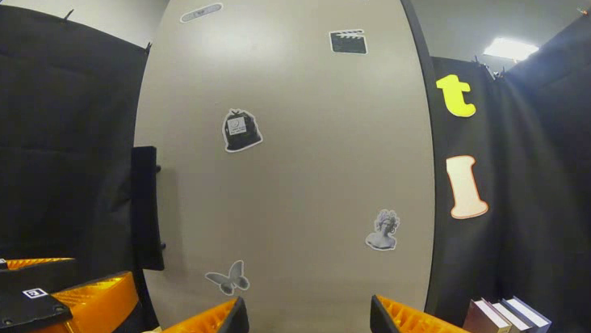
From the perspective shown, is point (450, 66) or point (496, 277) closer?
point (496, 277)

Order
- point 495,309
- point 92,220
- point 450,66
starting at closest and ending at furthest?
point 495,309 → point 92,220 → point 450,66

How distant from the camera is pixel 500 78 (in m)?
0.96

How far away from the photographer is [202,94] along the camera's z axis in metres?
0.25

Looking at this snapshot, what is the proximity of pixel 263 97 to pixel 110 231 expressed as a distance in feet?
2.93

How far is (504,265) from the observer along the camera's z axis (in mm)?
703

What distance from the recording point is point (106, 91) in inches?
33.87

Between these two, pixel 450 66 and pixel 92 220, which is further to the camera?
pixel 450 66

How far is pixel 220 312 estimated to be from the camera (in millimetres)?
116

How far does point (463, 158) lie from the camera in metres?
0.91

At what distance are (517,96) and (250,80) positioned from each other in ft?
4.10

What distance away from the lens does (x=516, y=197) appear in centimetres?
74.9

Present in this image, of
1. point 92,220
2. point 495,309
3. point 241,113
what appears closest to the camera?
point 241,113

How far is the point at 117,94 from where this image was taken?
3.016 feet

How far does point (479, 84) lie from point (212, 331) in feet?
4.86

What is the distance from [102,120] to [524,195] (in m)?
1.73

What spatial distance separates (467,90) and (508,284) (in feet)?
3.36

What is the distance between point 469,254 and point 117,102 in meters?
1.61

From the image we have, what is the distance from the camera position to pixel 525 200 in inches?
27.85

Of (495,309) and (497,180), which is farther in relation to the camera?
(497,180)

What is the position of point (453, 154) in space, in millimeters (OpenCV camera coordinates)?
(647, -67, 927)

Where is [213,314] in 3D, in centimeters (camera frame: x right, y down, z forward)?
(-4.5, 8.7, 11.1)

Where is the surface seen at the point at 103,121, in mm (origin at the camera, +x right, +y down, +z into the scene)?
(-789, -227, 838)
